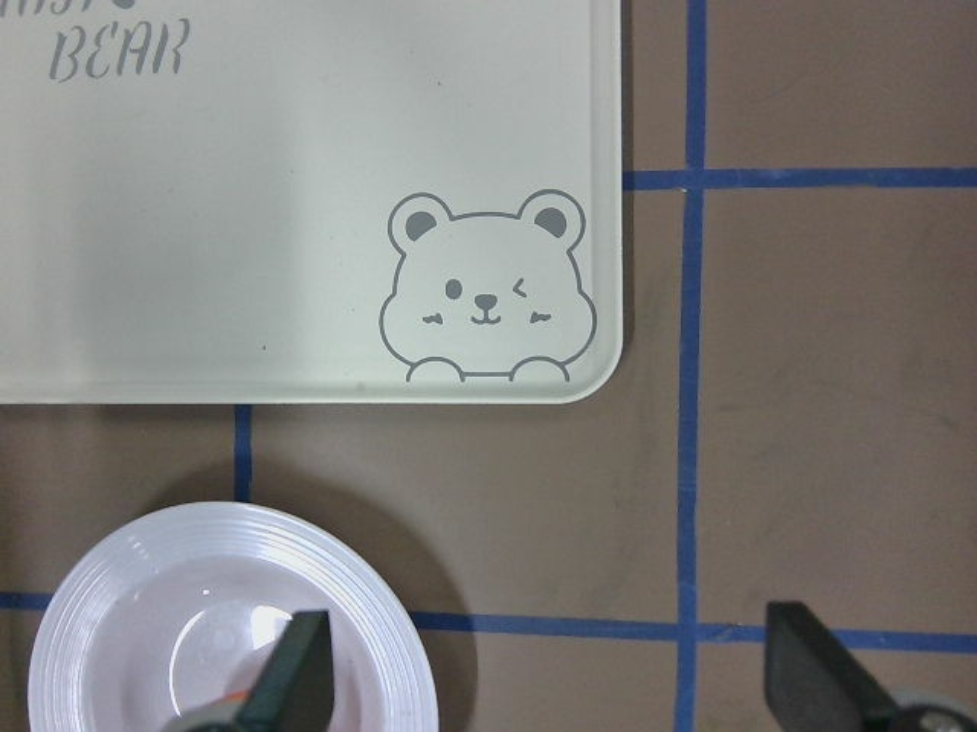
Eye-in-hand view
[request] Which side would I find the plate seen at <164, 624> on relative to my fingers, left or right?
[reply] left
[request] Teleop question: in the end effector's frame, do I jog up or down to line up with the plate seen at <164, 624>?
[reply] down
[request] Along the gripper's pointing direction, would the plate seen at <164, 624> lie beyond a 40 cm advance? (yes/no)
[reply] no
